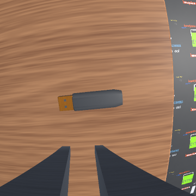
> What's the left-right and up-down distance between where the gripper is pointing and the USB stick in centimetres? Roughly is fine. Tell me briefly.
Go 1 centimetre right and 3 centimetres up.
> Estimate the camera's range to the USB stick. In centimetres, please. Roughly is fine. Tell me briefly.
I'd estimate 13 centimetres.
